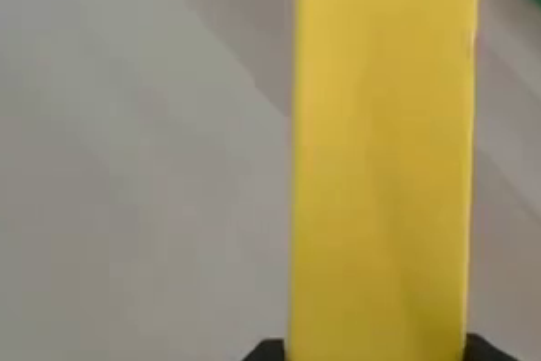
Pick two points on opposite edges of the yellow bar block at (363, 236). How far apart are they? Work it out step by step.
Real size ≈ 2.8 cm
Edge pixels: (293, 234), (466, 240)
Apparent size = √((466 − 293)² + (240 − 234)²) = 173 px
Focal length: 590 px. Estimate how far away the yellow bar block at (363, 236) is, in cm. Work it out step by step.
Distance from the camera = focal length × real size / apparent size = 590 × 2.8 / 173 = 9.5 cm
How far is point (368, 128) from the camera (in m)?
0.09
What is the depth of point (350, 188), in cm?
9.3
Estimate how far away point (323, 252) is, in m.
0.09
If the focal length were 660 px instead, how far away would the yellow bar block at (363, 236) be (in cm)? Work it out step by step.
Distance from the camera = focal length × real size / apparent size = 660 × 2.8 / 173 = 10.7 cm
